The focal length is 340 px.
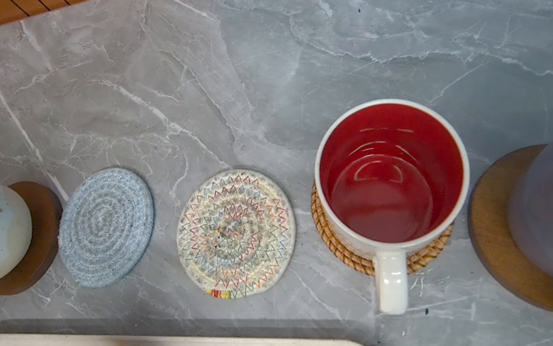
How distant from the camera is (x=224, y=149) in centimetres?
33.0

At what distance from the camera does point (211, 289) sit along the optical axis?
0.930 feet

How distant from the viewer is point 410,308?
10.07 inches

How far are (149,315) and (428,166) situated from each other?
0.831 ft

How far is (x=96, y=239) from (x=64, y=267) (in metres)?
0.045

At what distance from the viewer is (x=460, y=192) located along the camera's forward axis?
19.2 centimetres

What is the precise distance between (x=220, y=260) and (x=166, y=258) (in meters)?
0.055

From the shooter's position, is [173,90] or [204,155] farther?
[173,90]

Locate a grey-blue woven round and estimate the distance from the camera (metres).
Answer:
[106,227], 0.322 metres

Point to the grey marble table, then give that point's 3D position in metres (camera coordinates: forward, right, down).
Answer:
[310, 58], at (0.341, 0.032, -0.107)

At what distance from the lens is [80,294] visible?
31.4 centimetres

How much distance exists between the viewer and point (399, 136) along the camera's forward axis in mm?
244

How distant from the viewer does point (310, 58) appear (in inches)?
13.43

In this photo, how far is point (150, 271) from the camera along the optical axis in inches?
12.06

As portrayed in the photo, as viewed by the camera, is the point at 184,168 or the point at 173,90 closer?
the point at 184,168

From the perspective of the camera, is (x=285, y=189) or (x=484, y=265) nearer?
(x=484, y=265)

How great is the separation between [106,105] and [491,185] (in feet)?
1.245

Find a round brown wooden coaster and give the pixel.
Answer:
[40, 237]

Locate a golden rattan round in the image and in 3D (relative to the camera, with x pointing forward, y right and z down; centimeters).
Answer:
[349,261], at (26.9, 5.6, 6.4)

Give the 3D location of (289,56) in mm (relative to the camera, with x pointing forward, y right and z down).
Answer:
(347, 12, -111)

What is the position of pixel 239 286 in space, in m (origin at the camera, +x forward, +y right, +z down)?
(0.280, -0.031, 0.087)
